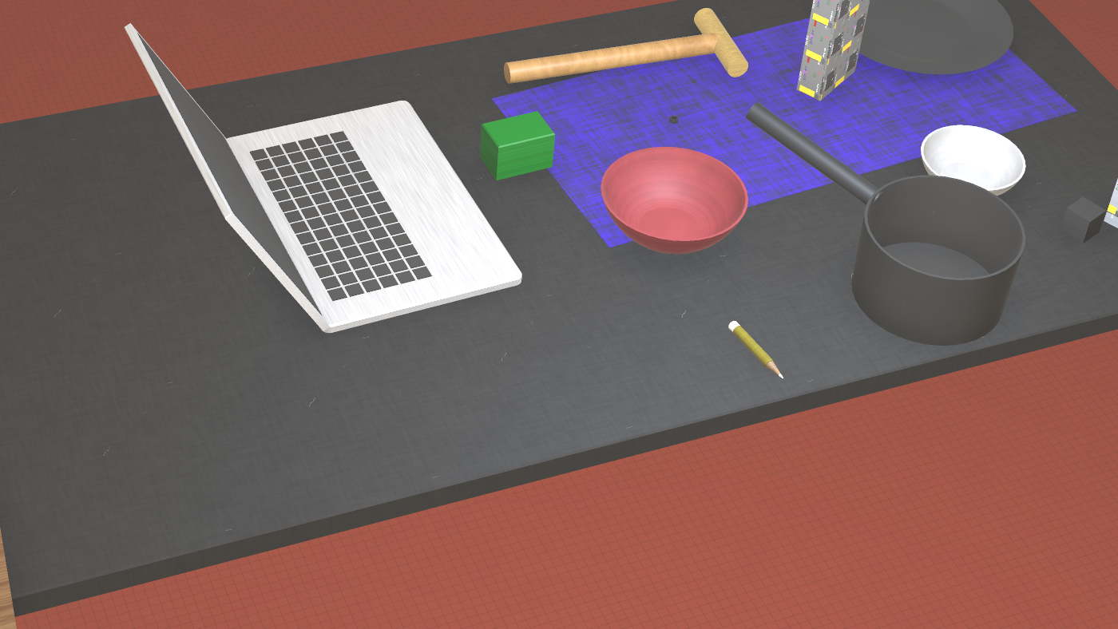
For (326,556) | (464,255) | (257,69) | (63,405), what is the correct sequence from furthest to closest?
(257,69) → (326,556) → (464,255) → (63,405)

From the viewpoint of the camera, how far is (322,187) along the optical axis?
2.290 metres

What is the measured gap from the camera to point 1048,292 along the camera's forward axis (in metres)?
2.268

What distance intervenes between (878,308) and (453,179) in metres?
0.492

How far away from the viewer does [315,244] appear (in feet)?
7.277

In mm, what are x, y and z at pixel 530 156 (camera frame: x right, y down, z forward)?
(-32, -178, 2336)

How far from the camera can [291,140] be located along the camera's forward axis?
2347 mm

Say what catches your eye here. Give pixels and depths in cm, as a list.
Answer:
- block (517, 145): 231.6 cm
- plate (936, 34): 261.0 cm

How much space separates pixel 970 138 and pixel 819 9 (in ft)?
0.758

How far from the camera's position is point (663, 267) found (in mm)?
2252

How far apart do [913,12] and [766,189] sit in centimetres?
42.8

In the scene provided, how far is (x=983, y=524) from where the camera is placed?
2.878 metres

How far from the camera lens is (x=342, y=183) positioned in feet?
7.531

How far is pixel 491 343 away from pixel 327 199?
27.3cm

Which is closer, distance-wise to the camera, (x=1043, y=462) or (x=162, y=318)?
(x=162, y=318)

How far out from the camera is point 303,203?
226.6 cm

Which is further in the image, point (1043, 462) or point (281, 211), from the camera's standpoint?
point (1043, 462)

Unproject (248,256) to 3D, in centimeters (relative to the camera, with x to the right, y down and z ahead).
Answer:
(-33.0, -6.2, 221.5)
